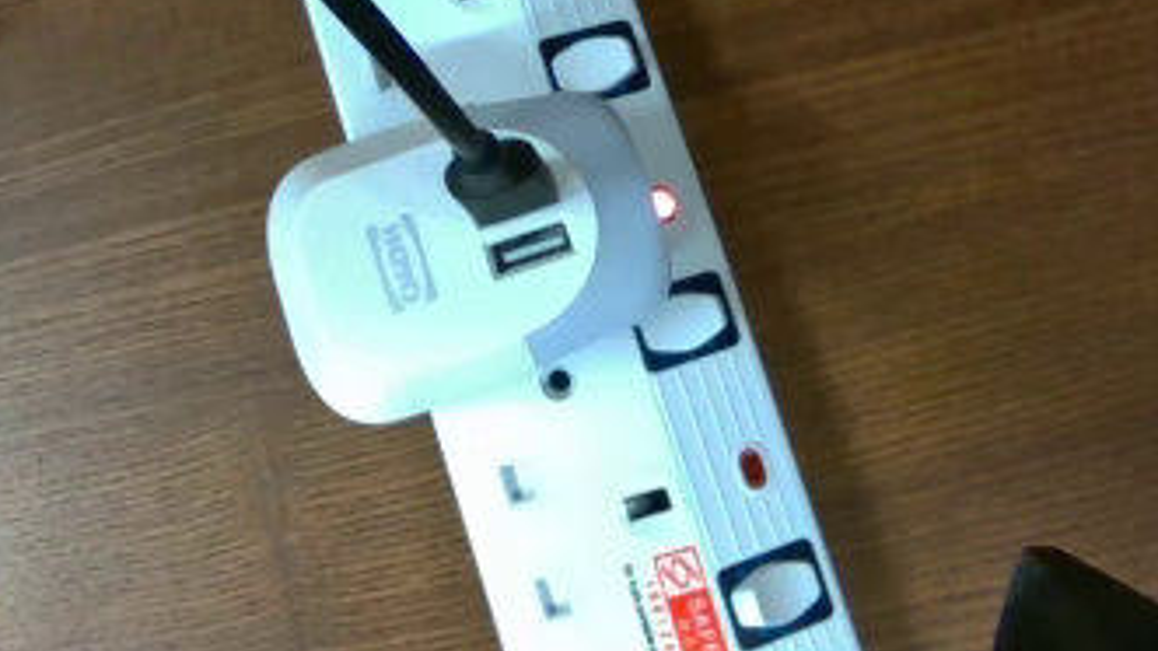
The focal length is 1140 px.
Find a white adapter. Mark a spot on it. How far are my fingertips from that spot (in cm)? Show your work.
Where the fingertips would meet: pixel (448, 603), depth ≈ 9.5 cm
White adapter: pixel (442, 309), depth ≈ 19.4 cm
Ahead = object depth - fingertip depth = 19.4 - 9.5 = 9.9 cm
Right of the fingertips ≈ -0.1 cm
Down from the fingertips ≈ -1.4 cm
Straight-line distance = sqrt(ahead^2 + right^2 + down^2) = sqrt(9.9^2 + (-0.1)^2 + (-1.4)^2) = 10.0 cm
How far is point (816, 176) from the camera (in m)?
0.246
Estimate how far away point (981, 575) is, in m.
0.232
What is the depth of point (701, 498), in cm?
21.8
